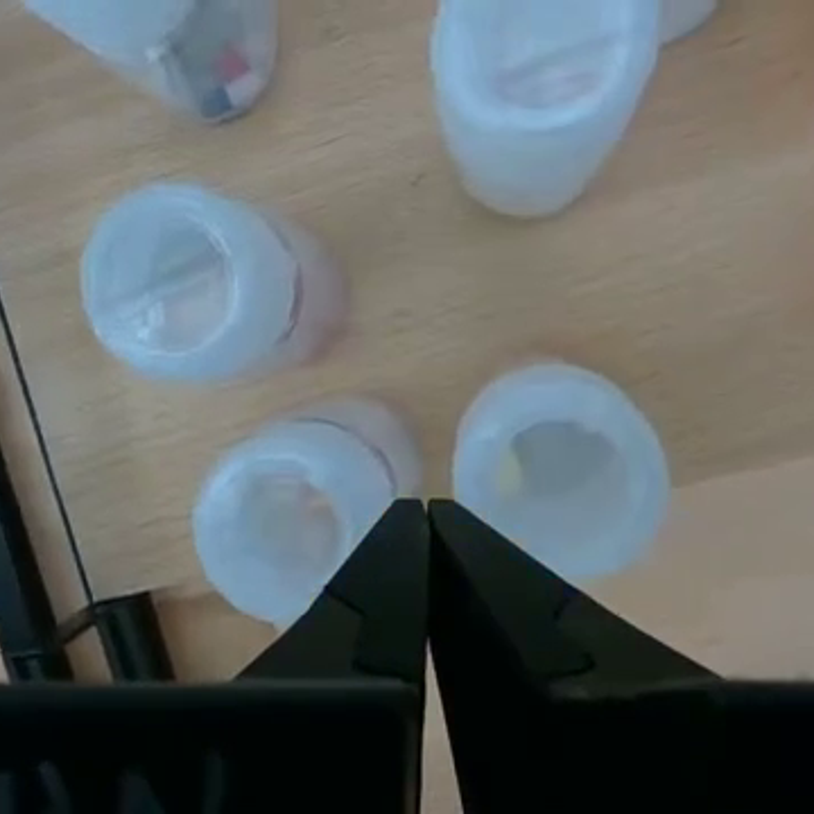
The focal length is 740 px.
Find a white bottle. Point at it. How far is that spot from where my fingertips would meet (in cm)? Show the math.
Where the fingertips would meet: at (420, 542), depth ≈ 11.0 cm
White bottle: at (543, 64), depth ≈ 10.6 cm
Ahead = object depth - fingertip depth = 10.6 - 11.0 = -0.4 cm
Right of the fingertips ≈ 1.8 cm
Down from the fingertips ≈ -7.0 cm
Distance = √(ahead² + right² + down²) = √((-0.4)² + 1.8² + (-7.0)²) = 7.2 cm
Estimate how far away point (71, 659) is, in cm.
34.8
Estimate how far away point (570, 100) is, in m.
0.106
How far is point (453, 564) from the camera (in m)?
0.083
